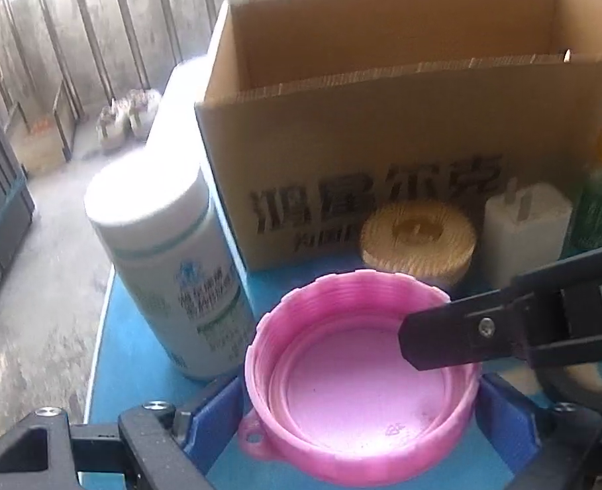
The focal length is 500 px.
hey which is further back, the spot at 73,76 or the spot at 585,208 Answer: spot at 73,76
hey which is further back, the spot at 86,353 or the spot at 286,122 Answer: spot at 86,353
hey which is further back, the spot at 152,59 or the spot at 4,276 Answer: spot at 152,59
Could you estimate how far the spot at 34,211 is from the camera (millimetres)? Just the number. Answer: 1287
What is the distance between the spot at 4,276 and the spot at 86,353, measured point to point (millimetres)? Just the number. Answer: 432
